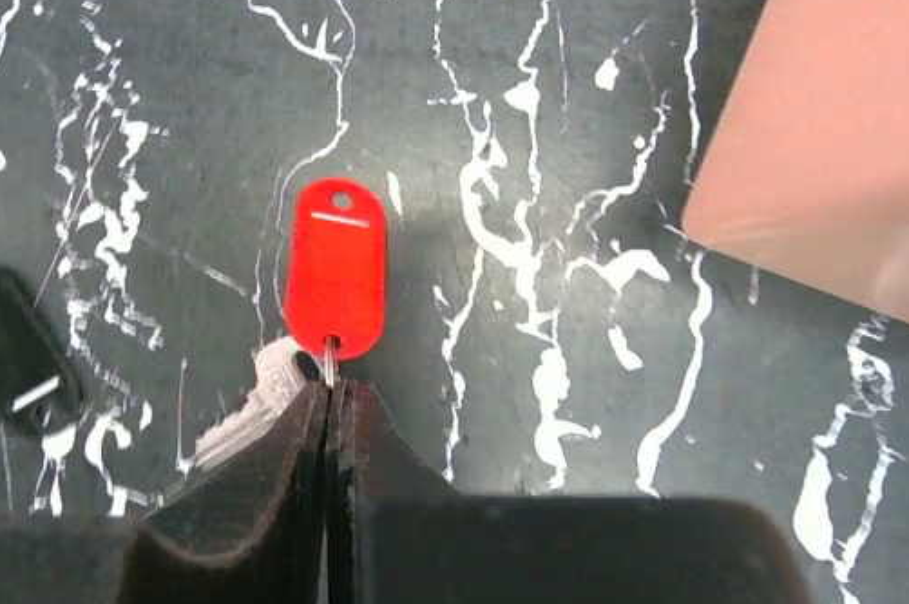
From what you can see, is the red-headed key at (334, 286) too wide to fit between fingers opened to 5 centimetres? Answer in JSON.
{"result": false}
Reply with right or left: which side of the black-tagged key at (8, 353) is the red-headed key at (334, 286) on in the image? Answer in JSON.
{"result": "right"}
